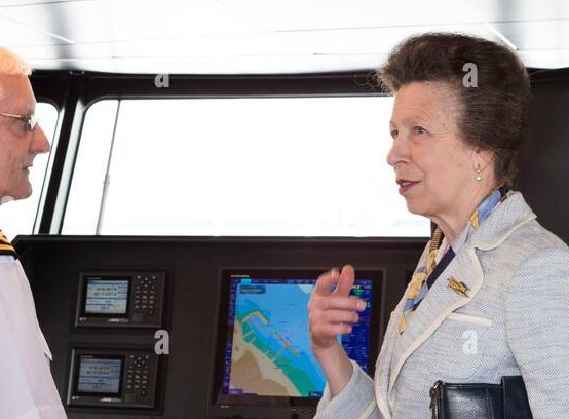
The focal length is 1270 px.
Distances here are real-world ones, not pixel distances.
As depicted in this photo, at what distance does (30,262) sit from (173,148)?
8.44 feet

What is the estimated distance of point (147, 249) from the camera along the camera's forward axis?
14.4 ft

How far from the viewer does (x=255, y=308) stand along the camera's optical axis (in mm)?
4108

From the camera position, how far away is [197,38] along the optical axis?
623 centimetres

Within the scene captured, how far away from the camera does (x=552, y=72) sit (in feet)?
6.94

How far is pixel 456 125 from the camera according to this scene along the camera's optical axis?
195 centimetres

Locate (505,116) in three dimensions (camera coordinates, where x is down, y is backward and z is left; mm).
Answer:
(-143, -1960, -342)

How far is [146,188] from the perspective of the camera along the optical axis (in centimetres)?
702

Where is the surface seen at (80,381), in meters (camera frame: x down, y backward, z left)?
(0.58, -4.30, 0.69)

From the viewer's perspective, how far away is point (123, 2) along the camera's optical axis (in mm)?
5645

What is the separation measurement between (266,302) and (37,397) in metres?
2.10

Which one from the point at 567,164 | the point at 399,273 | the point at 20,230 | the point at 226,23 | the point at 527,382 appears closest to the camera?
the point at 527,382

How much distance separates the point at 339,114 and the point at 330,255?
116 inches

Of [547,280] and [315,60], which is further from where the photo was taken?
[315,60]

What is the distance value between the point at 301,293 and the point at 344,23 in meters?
2.17

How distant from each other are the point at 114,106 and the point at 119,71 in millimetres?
218

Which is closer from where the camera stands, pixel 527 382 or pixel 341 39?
pixel 527 382

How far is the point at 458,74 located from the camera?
1969mm

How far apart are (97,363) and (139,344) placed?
0.16m

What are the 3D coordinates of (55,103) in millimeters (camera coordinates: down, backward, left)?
(-580, -7011, 1250)

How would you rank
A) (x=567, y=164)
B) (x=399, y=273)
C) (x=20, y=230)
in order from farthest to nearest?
(x=20, y=230), (x=399, y=273), (x=567, y=164)

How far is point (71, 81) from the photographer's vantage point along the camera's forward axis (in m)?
7.02

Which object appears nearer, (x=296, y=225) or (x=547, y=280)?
(x=547, y=280)
